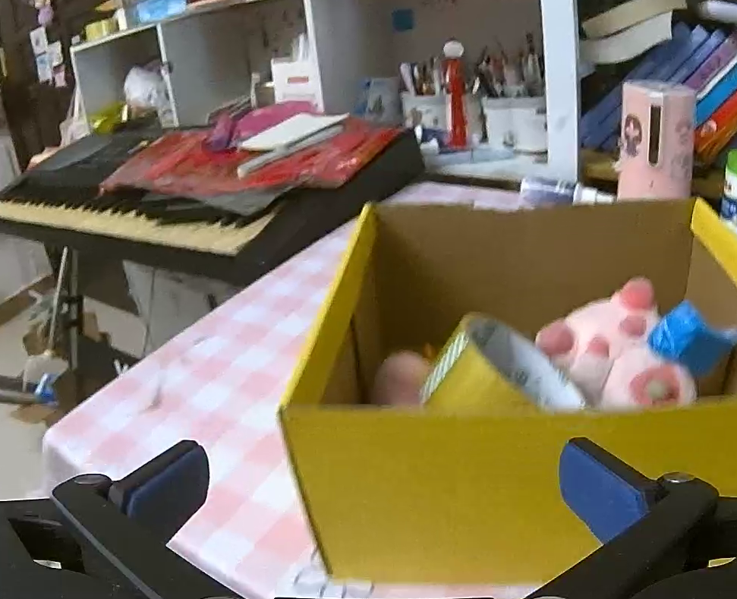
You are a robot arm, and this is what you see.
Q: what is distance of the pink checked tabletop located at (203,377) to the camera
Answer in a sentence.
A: The pink checked tabletop located at (203,377) has a depth from the camera of 42.6 centimeters.
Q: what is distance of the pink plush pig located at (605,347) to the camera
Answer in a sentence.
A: The pink plush pig located at (605,347) has a depth from the camera of 29.6 centimeters.
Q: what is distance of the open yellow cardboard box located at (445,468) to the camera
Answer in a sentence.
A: The open yellow cardboard box located at (445,468) has a depth from the camera of 20.4 centimeters.
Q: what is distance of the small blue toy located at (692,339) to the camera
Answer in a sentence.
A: The small blue toy located at (692,339) has a depth from the camera of 26.3 centimeters.
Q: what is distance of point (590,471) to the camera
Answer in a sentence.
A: Point (590,471) has a depth from the camera of 11.5 centimeters.
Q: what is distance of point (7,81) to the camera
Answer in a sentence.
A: Point (7,81) has a depth from the camera of 194.1 centimeters.
